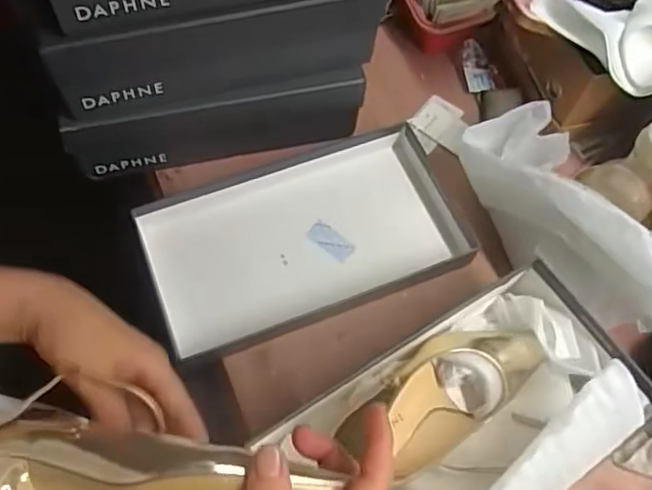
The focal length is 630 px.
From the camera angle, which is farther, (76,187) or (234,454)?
(76,187)

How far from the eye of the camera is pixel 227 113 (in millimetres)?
610

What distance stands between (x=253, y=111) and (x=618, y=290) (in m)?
0.375

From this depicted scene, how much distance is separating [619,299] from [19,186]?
1354mm

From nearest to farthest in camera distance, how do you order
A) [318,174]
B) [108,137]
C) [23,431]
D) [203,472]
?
1. [203,472]
2. [23,431]
3. [108,137]
4. [318,174]

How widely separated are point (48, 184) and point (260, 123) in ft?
3.450

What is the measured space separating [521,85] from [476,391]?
0.372 meters

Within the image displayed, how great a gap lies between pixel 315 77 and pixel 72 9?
0.788 feet

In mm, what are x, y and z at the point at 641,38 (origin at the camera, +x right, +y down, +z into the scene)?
(287, -189, 587)

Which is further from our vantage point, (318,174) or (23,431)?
(318,174)

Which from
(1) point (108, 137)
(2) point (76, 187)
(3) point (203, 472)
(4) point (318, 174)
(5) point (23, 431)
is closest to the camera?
(3) point (203, 472)

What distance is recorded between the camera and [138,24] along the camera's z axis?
504mm

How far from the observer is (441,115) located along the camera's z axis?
2.364 ft

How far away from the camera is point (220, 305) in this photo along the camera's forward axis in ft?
1.895

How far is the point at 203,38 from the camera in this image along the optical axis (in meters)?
0.537

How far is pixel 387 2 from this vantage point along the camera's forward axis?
1.851 feet

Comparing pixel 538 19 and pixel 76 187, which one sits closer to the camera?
pixel 538 19

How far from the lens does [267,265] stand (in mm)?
621

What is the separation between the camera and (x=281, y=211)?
0.650 meters

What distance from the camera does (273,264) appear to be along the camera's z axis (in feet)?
2.041

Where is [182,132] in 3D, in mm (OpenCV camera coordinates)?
(-144, -113, 623)

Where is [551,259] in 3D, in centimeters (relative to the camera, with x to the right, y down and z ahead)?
(20.9, 1.4, 59.2)

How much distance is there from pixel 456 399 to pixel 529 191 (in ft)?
0.646
